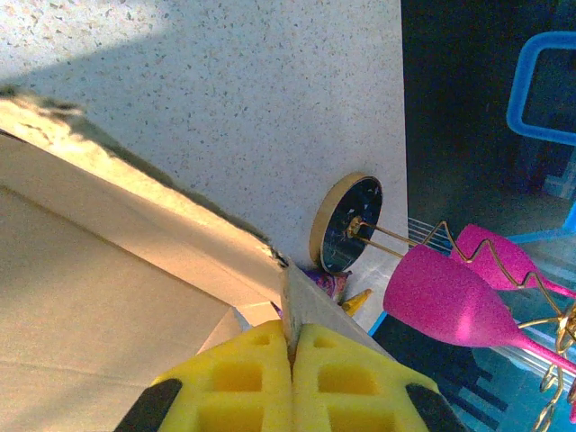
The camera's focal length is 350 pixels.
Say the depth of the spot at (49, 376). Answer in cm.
24.4 cm, roughly.
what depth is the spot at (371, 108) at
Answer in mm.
Around 468 mm.
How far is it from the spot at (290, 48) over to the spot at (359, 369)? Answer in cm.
It's about 31.9 cm.
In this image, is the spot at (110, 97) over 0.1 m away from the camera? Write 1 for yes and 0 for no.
1
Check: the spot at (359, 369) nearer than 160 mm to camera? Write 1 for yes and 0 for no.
1
